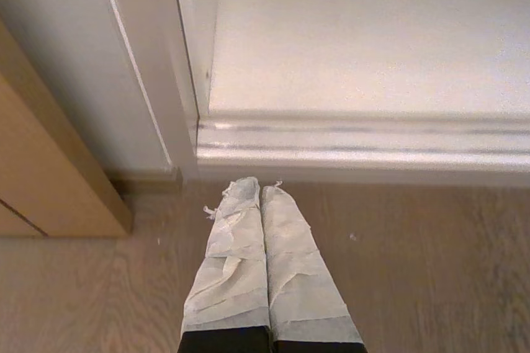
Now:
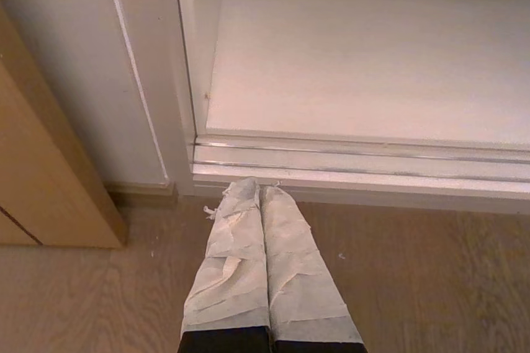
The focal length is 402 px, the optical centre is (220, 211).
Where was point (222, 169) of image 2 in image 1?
[227, 151]
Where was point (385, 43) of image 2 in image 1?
[393, 12]
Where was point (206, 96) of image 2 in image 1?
[207, 76]
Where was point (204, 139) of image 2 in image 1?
[207, 120]
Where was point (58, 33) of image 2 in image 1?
[47, 17]
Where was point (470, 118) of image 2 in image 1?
[485, 88]
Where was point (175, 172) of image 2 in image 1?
[179, 157]
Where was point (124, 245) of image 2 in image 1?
[129, 233]
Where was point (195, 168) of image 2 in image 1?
[199, 151]
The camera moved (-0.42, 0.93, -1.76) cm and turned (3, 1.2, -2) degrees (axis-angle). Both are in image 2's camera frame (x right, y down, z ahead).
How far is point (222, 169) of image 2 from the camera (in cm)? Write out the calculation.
Same point in image 1: (227, 151)
Lens distortion: small
Without the rotation = (227, 151) rotated by (-3, -1.2, 2) degrees = (220, 173)
Parallax in y = 173 − 169 = 4 px, too small to triangulate
Depth ≈ 76.4 cm
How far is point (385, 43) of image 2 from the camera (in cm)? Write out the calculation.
Same point in image 1: (393, 12)
Lens distortion: small
Without the rotation = (393, 12) rotated by (-3, -1.2, 2) degrees = (385, 45)
Parallax in y = 45 − 43 = 2 px, too small to triangulate
Depth ≈ 89.2 cm
